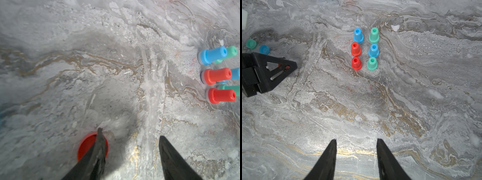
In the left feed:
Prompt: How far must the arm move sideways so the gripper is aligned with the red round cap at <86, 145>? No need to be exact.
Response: left 4 cm

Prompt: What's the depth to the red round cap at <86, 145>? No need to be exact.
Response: 9 cm

